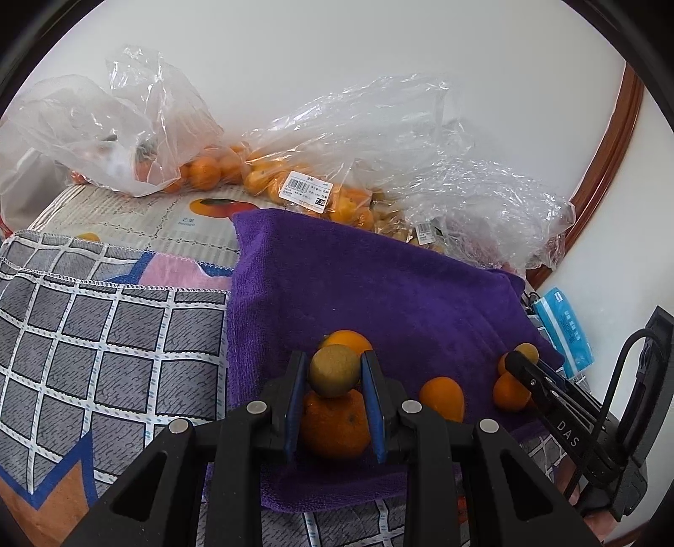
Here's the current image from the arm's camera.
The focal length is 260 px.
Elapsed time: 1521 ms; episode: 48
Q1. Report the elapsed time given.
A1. 1521 ms

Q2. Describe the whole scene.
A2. A black gripper holds a small brownish round fruit above a purple towel with several orange fruits on it. The towel lies on a grey and white checked cloth, and clear plastic bags, some with orange fruit inside, sit behind it against a pale wall.

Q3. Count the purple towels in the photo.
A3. One purple towel

Q4. The point at [332, 152] and the point at [477, 357]: which of them is farther from the lens?
A4. point at [332, 152]

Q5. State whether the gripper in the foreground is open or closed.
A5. The gripper is partly closed, with its jaws on either side of a small round item.

